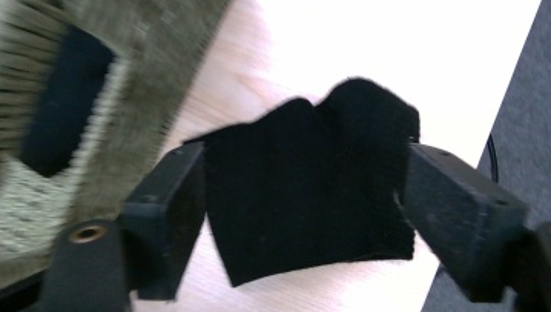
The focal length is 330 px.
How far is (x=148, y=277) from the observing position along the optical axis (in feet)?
0.23

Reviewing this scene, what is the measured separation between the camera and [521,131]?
768mm

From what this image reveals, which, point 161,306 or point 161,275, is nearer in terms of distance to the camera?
point 161,275

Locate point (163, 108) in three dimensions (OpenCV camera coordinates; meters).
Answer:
(-0.057, -0.024, 0.169)

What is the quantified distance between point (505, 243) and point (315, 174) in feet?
0.40

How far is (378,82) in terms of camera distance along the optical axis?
186mm

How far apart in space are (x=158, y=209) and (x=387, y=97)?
5.81 inches

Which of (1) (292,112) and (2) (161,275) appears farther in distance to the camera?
(1) (292,112)

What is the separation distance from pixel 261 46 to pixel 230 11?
28 millimetres

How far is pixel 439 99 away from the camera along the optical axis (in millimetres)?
183

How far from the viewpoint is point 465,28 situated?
183mm

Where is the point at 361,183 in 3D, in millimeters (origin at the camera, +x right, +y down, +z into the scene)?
(47, 15, 183)

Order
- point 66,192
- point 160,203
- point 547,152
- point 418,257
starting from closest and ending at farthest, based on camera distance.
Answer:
point 160,203 → point 66,192 → point 418,257 → point 547,152

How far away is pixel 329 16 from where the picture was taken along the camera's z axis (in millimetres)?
188

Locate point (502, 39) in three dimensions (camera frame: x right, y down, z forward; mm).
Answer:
(126, -65, 181)

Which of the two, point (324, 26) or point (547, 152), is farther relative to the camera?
point (547, 152)

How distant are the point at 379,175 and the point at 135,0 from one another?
0.461 ft

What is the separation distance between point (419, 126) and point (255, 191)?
98 mm

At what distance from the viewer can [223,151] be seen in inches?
7.48

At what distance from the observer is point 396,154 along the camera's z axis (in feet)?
0.59

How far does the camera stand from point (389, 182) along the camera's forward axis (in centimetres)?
18.0

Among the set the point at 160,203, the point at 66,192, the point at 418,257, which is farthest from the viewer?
the point at 418,257

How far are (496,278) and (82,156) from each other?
5.20 inches
